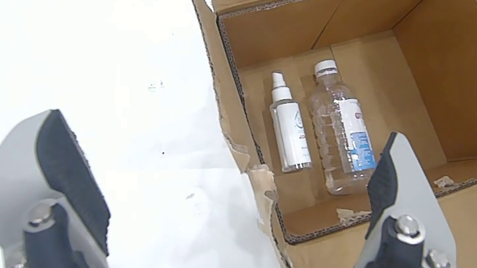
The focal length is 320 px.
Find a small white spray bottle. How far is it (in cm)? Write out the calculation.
Position in the image: (290, 127)
Endpoints: (278, 72), (298, 169)
Apparent size = sqrt((298 - 278)**2 + (169 - 72)**2) = 99 px
Physical size ~ 13.7 cm
Distance = focal length * physical size / apparent size = 320 * 13.7 / 99 = 44.3 cm
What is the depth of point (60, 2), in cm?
48.5
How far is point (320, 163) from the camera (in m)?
0.44
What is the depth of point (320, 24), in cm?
40.7
